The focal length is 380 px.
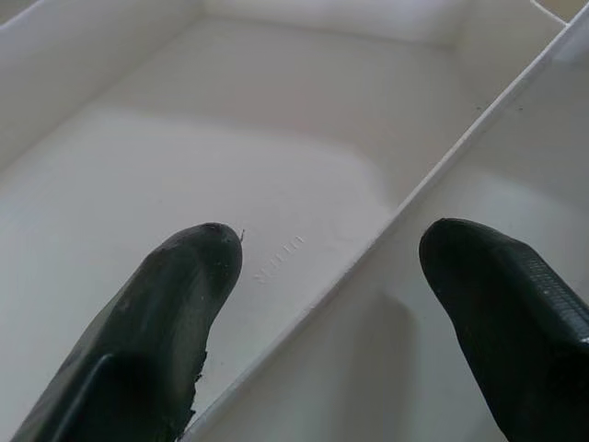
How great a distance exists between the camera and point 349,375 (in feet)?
0.323

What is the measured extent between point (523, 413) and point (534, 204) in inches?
3.21

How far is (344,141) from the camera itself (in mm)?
151

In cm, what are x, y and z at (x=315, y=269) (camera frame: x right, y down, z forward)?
(0.6, 1.6, 11.7)

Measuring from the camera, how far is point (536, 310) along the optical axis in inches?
2.42

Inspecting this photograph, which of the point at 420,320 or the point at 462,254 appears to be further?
the point at 420,320

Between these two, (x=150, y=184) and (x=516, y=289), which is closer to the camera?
(x=516, y=289)

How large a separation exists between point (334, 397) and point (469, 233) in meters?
0.054

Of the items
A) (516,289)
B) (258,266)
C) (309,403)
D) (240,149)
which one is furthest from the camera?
(240,149)

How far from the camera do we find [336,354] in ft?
0.335

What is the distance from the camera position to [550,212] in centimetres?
12.1

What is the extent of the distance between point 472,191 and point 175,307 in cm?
10.4

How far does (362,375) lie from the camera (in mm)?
98

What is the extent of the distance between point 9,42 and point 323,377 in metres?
0.202

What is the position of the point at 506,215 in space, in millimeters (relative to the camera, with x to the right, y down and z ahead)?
(68, -1, 120)

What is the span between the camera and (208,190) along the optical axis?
148 millimetres

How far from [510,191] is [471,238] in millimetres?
59

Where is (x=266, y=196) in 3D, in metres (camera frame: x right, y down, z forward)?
(-0.012, -0.009, 0.141)

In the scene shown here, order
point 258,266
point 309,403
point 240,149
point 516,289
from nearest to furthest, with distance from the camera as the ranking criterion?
1. point 516,289
2. point 309,403
3. point 258,266
4. point 240,149

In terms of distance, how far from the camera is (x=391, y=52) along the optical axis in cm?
17.5

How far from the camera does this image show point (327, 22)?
19.0 cm

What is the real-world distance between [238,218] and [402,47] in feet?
0.377

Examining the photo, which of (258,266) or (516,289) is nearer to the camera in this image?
(516,289)
